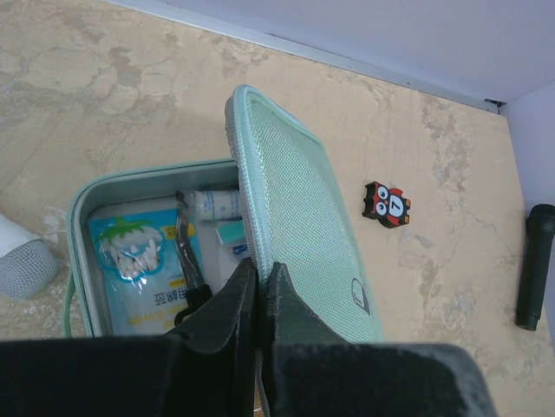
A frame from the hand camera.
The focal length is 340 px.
Prompt: Point (394, 167) is how far from the camera?
Response: around 509 mm

Prompt: Depth to point (472, 65), please.
Response: around 587 mm

Prompt: How far does point (248, 234) lie from the point of view of this shot?
Response: around 135 mm

Prompt: What is the depth value of point (78, 97)?
Response: around 334 mm

Prompt: How much distance separates the camera from point (129, 56)?
Response: around 366 mm

Prompt: which one closer to camera, point (207, 60) or point (238, 267)?
Response: point (238, 267)

Prompt: I need the actual distance from point (207, 60) to point (238, 267), not the on-screen one.
Response: around 351 mm

Prompt: Give the 3D distance separating point (472, 65) and point (248, 234).
Response: around 627 mm

